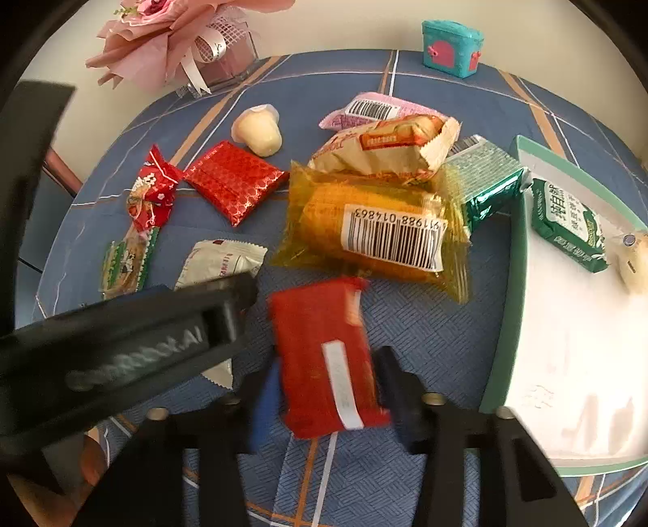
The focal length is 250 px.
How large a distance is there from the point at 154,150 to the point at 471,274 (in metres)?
0.276

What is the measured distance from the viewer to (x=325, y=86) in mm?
230

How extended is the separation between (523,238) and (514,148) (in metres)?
0.096

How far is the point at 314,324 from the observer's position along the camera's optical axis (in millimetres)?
111

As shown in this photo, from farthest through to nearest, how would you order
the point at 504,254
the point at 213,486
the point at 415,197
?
the point at 504,254
the point at 415,197
the point at 213,486

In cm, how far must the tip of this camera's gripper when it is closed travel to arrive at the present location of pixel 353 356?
2.8

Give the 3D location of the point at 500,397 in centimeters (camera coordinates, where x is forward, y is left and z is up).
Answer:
(8.4, -7.8, -5.0)

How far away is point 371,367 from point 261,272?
0.088 metres

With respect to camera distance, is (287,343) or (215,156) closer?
(287,343)

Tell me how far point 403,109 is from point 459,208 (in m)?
0.101

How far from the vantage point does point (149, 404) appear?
13.0cm

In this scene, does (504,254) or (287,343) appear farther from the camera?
(504,254)

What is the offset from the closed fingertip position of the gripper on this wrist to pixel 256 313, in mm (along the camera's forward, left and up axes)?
(14, 44, 20)

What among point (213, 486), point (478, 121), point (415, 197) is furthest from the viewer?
point (478, 121)

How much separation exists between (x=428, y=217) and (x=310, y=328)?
7.1 centimetres

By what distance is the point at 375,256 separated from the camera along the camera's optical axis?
0.109 meters

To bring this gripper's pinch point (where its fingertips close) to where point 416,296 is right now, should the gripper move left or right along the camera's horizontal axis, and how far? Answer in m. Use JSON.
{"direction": "right", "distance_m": 0.047}

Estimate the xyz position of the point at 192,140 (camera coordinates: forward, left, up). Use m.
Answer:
(0.237, 0.169, 0.180)

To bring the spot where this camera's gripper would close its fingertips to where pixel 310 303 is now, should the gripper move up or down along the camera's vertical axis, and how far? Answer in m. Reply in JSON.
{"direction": "up", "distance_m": 0.028}

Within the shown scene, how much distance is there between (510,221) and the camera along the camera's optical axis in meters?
0.136

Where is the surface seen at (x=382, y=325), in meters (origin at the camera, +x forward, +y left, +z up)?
(0.130, -0.029, -0.021)

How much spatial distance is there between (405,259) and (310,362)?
61 mm

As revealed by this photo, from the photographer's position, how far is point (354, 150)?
0.395ft

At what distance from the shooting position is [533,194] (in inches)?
5.39

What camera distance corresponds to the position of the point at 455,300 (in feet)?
0.397

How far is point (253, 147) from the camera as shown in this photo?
18.4 centimetres
